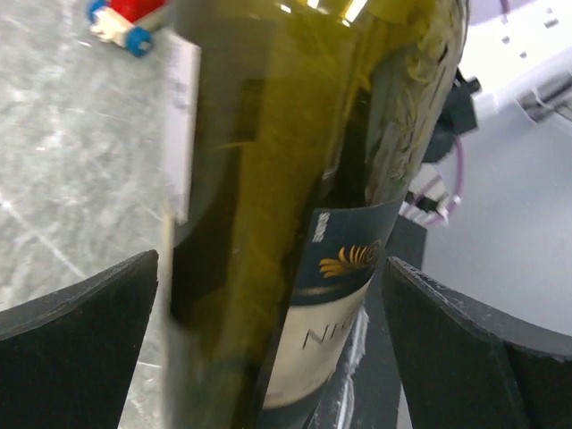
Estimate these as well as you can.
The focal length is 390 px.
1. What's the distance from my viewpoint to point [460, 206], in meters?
approx. 0.470 meters
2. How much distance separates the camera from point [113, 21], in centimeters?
approx. 37.5 centimeters
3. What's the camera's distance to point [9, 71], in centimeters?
approx. 34.6 centimeters
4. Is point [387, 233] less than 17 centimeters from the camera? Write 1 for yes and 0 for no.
1
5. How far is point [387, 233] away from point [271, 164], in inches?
approx. 1.8 inches
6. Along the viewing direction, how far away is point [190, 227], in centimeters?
approx. 10.4 centimeters
